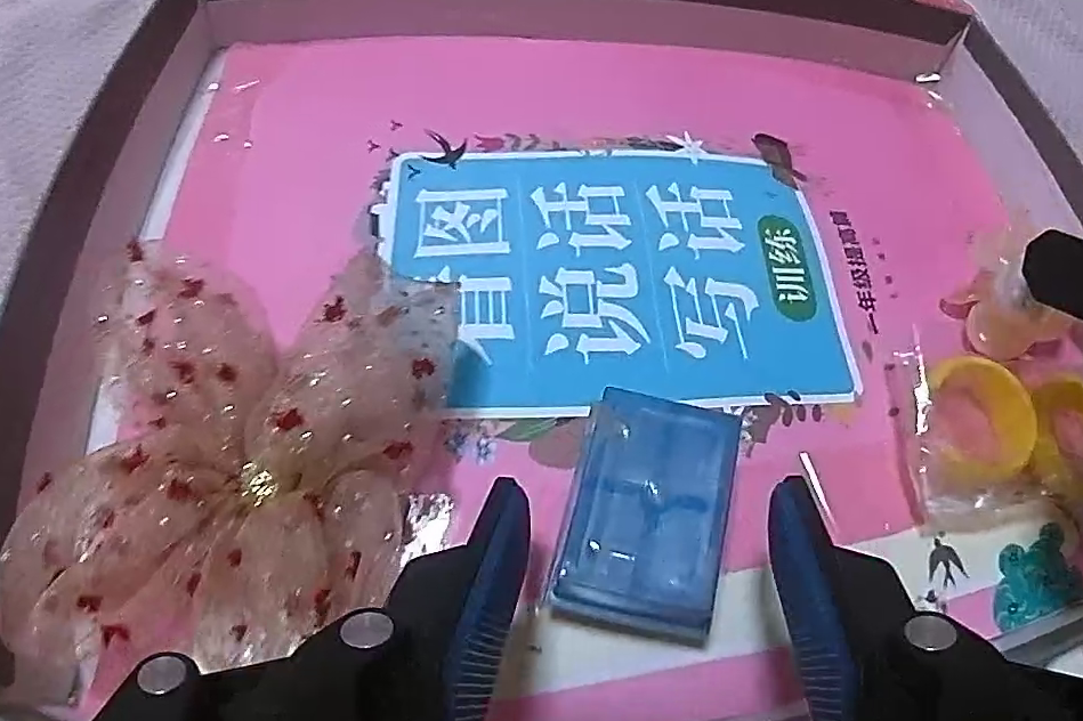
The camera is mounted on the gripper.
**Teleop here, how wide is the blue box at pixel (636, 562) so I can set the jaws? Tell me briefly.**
Maybe 2.9 cm.

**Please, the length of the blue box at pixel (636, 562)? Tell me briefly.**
Approximately 4.4 cm.

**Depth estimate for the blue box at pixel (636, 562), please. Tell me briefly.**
Its depth is about 12.0 cm.

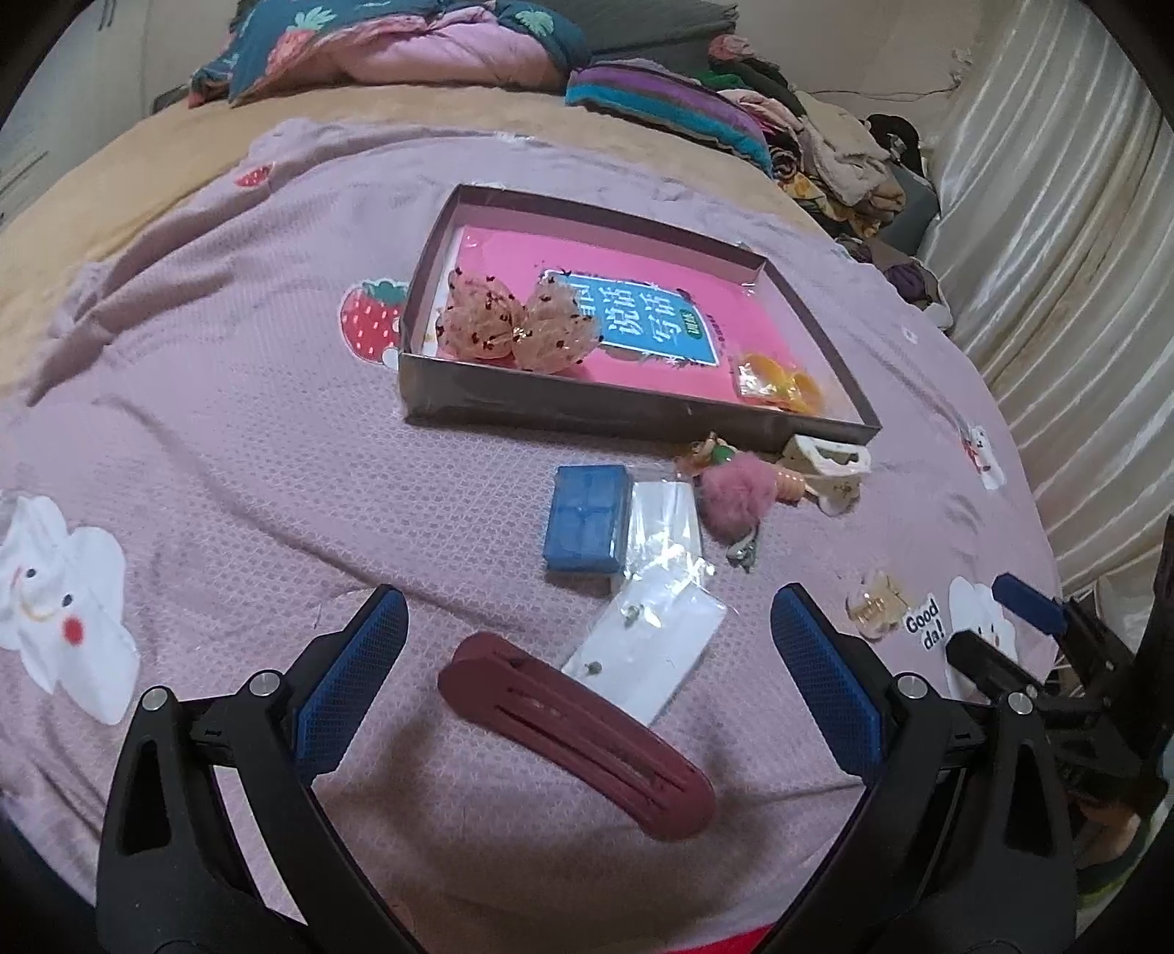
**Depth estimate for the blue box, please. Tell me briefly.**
Its depth is about 17.8 cm.

